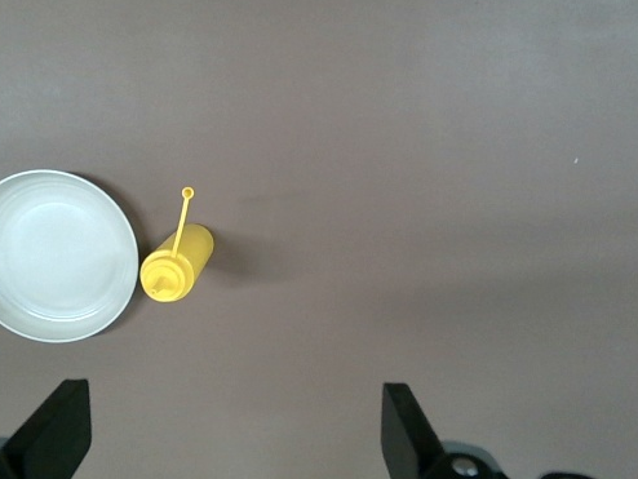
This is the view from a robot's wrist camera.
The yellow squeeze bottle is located twenty-seven centimetres from the end effector's fingertips.
